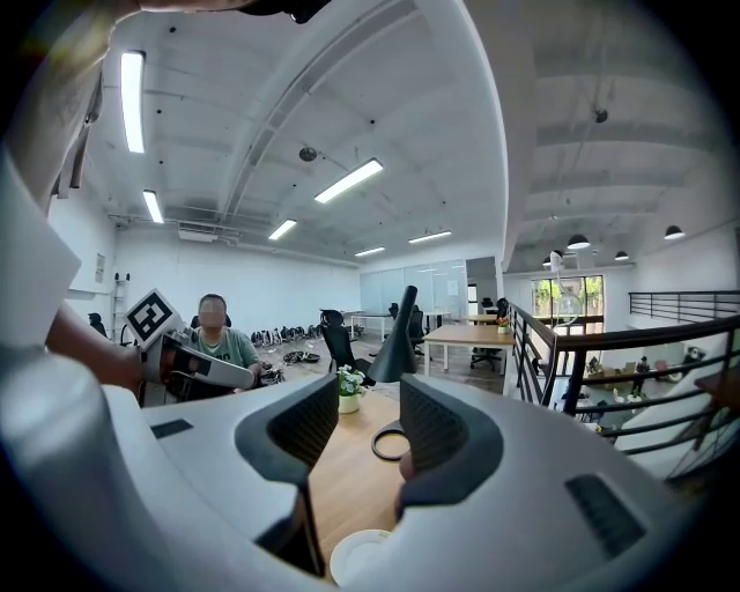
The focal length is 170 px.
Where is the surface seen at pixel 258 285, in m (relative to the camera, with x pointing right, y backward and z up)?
(-3.243, -4.459, 0.188)

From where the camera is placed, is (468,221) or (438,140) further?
(468,221)

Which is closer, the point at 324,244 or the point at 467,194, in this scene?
the point at 467,194

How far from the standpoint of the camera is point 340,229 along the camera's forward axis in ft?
18.291

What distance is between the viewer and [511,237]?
92.59 inches

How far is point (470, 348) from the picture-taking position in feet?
11.527

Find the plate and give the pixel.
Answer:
[356,556]

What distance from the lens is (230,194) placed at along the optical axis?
8.179ft

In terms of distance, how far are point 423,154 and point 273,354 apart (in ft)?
16.830

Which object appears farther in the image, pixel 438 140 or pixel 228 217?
pixel 228 217

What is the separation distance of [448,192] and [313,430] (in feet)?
14.867

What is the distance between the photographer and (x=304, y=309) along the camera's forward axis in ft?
17.920

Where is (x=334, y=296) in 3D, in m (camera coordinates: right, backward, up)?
(-1.368, -6.312, -0.184)

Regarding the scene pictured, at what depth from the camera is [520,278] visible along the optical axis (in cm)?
470.6

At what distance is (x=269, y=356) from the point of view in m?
3.500

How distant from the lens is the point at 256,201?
3.316m

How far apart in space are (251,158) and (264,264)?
127.63 inches

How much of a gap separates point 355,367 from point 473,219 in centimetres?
508.0
